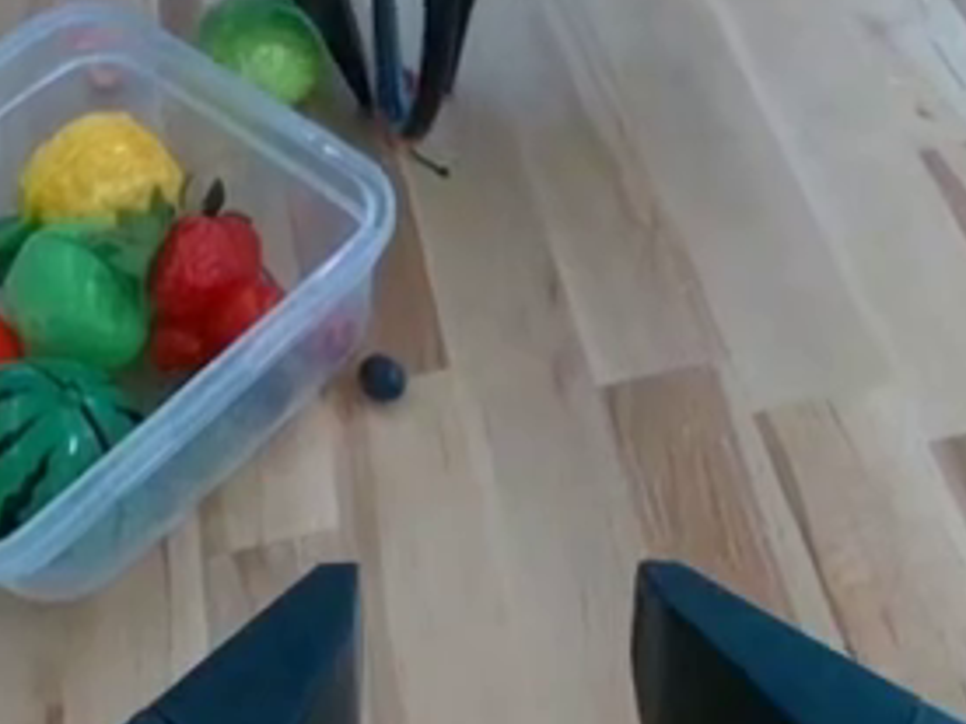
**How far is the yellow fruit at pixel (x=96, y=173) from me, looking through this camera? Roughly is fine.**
39 centimetres

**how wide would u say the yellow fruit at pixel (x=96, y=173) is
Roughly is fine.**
5 centimetres

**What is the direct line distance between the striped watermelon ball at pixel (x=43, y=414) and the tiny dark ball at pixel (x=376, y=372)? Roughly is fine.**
11 centimetres

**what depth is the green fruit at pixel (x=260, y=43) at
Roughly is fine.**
45 centimetres

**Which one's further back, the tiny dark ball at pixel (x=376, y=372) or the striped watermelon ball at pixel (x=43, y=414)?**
The tiny dark ball

